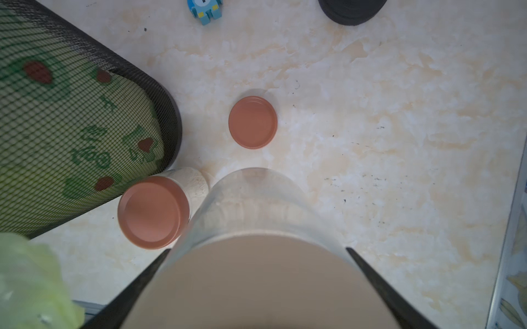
The true width of the reddish-brown lid at <152, 209> is 9 centimetres.
